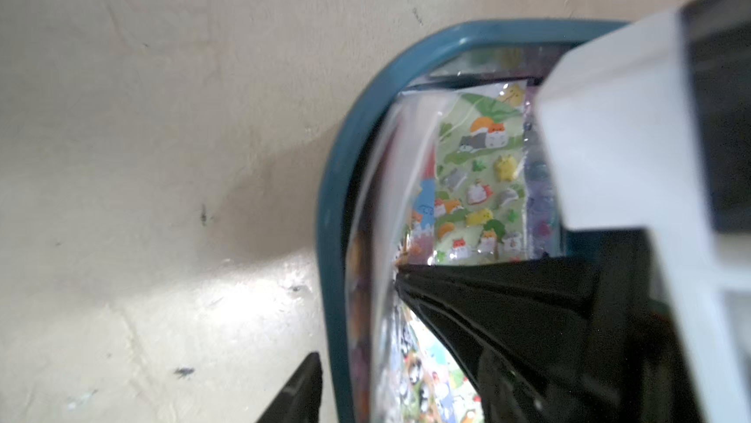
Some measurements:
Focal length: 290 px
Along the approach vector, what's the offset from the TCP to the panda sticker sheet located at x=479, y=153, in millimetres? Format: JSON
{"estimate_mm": 80}
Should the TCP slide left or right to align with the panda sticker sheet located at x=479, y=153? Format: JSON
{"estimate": "right"}
